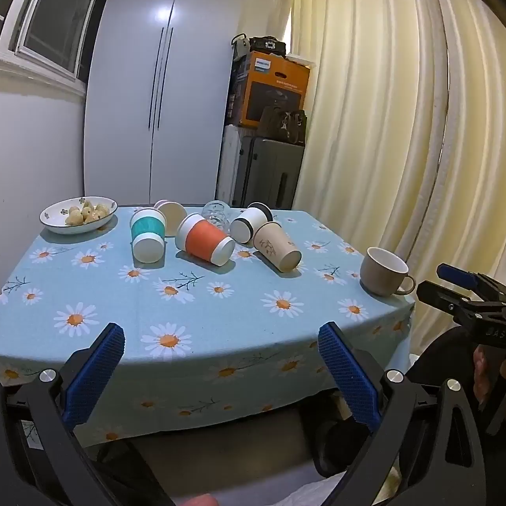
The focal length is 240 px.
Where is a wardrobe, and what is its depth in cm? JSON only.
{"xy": [157, 90], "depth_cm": 132.7}
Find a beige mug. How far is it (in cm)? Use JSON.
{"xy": [384, 270], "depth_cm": 38.0}
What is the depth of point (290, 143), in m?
1.290
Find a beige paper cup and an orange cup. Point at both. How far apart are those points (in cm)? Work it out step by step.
Beige paper cup: at (275, 244), depth ≈ 44.5 cm
Orange cup: at (198, 237), depth ≈ 42.4 cm
Difference in the image plane ≈ 14.0 cm
Depth difference = 44.5 - 42.4 = 2.1 cm
Distance = √(difference in the image plane² + depth difference²) = √(14.0² + 2.1²) = 14.2 cm
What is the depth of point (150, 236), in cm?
39.4
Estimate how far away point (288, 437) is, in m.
0.518
